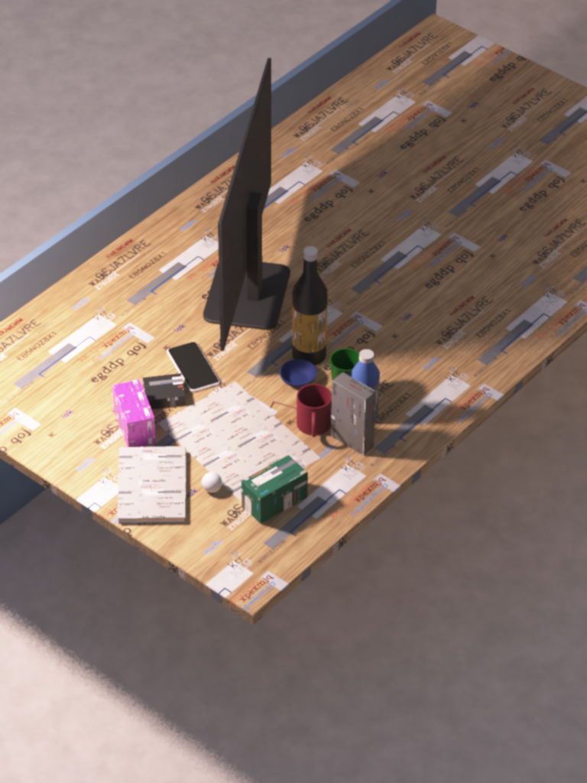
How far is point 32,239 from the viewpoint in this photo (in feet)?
21.58

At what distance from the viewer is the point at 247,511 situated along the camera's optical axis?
16.468 feet

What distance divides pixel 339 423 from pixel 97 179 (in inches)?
73.87

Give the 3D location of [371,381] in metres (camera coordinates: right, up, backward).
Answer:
(0.164, 0.020, -5.123)

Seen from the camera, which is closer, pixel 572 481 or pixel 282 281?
pixel 282 281

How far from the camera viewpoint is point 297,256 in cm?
560.2

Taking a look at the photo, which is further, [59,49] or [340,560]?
[59,49]

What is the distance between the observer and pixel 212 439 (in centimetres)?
517.1

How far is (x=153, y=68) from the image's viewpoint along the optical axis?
23.423 ft

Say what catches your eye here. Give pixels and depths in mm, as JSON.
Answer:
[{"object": "mug", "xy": [313, 409], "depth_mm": 5127}, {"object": "ball", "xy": [212, 482], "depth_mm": 5029}]

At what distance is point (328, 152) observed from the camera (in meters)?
5.88

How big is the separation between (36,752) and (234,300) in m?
1.08

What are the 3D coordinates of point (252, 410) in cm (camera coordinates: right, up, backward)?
(-8.8, -4.2, -523.4)

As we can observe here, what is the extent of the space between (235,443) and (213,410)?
11.3cm

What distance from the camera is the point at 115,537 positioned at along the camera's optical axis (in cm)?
579.2

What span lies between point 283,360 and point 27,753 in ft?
3.38

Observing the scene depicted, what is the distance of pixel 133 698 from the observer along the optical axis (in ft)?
17.85

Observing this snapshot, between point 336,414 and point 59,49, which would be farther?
point 59,49
